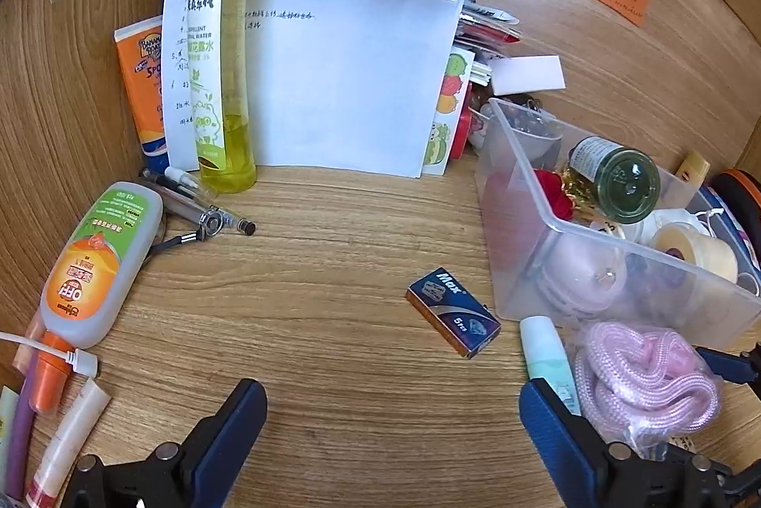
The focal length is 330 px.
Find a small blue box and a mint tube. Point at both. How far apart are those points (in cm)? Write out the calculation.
Small blue box: pixel (454, 312), depth ≈ 16.8 cm
Mint tube: pixel (545, 351), depth ≈ 15.3 cm
Gap across the image ≈ 5.0 cm
Depth gap = 16.8 − 15.3 = 1.5 cm
Total distance = √(gap across the image² + depth gap²) = √(5.0² + 1.5²) = 5.2 cm
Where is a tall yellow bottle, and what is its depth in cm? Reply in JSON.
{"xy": [221, 79], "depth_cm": 14.8}
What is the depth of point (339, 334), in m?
0.157
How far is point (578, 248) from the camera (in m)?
0.126
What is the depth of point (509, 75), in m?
0.227
